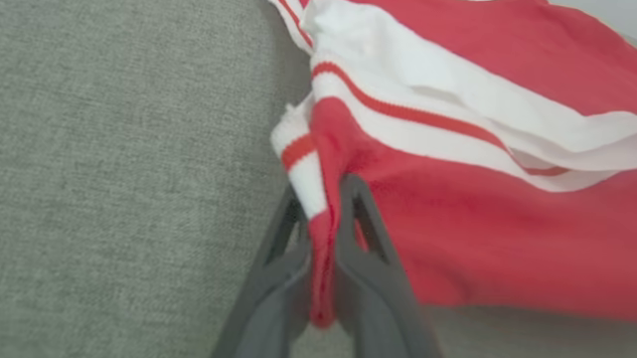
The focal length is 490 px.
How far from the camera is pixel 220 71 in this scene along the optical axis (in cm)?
18.7

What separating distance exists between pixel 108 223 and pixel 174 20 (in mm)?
100

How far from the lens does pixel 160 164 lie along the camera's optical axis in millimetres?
151

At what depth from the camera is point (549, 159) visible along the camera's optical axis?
17.5 cm

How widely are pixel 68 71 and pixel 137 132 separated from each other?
3.4cm

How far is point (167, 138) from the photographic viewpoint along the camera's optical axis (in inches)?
6.24

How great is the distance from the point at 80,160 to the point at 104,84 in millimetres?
34

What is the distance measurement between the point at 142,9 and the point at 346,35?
0.086m

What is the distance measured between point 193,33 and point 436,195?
11.8 centimetres

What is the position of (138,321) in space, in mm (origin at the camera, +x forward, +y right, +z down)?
(122, -45, 36)

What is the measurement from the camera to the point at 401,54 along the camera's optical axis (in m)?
0.172

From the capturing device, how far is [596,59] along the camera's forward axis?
1.074ft

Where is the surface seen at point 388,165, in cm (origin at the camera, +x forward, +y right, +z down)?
(13.8, 2.0, -0.4)

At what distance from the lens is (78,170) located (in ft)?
0.464

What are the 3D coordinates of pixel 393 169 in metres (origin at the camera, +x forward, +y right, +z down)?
(0.138, 0.021, -0.003)

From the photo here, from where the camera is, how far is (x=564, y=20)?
0.322m

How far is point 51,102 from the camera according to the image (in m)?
0.153
